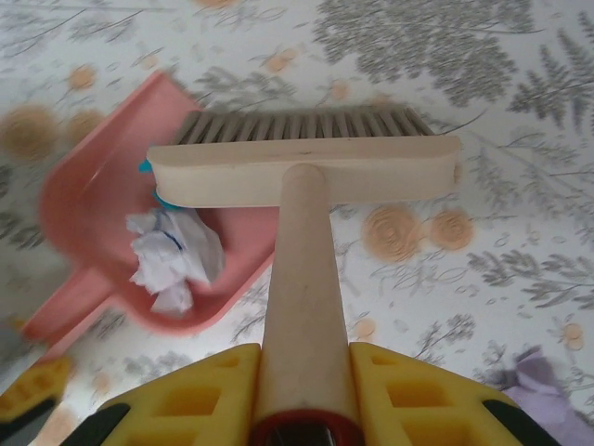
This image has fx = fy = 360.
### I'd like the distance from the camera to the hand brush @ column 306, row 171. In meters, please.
Maybe 0.164 meters.

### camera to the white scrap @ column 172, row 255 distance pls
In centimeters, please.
The camera is 22.6 centimeters from the white scrap @ column 172, row 255.

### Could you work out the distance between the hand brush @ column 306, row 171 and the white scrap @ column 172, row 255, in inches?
About 4.4 inches, straight-line.

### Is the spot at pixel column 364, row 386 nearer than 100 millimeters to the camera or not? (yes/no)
Yes.

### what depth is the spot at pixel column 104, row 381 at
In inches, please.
Maybe 9.4 inches.

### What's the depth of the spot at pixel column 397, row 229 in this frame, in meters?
Maybe 0.245 meters.

